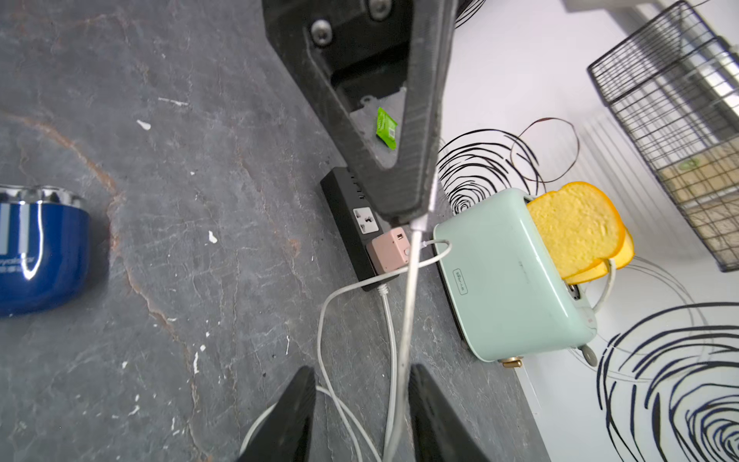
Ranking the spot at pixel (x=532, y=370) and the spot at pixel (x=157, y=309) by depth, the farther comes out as the spot at pixel (x=532, y=370).
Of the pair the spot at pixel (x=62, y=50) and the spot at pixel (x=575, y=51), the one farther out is the spot at pixel (x=575, y=51).
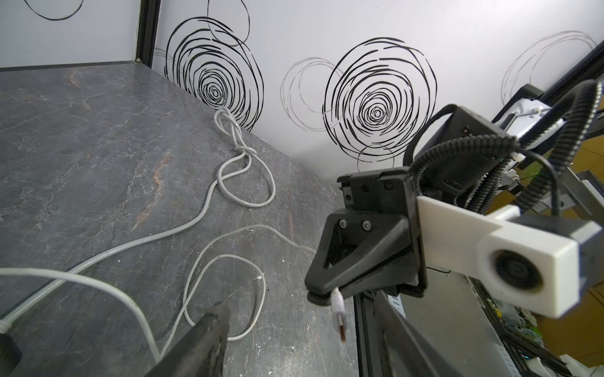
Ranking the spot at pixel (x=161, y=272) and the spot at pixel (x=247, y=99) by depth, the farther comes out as the spot at pixel (x=247, y=99).
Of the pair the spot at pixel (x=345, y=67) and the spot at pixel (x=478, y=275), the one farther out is the spot at pixel (x=345, y=67).
